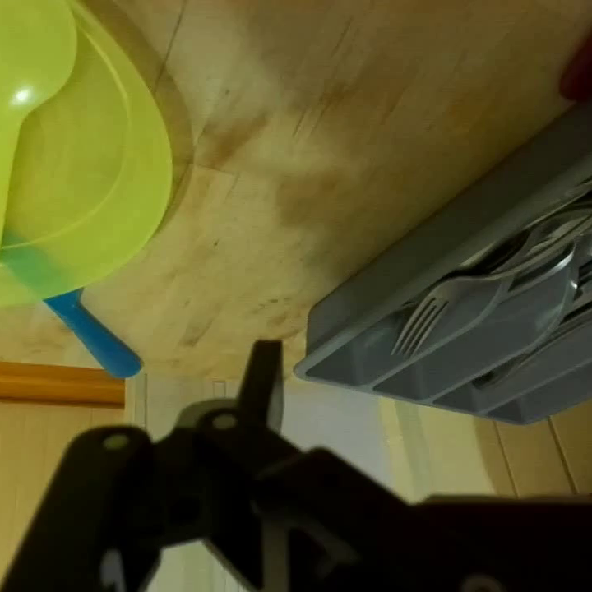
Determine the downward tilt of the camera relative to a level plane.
roughly 32°
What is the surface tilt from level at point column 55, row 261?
roughly 47°
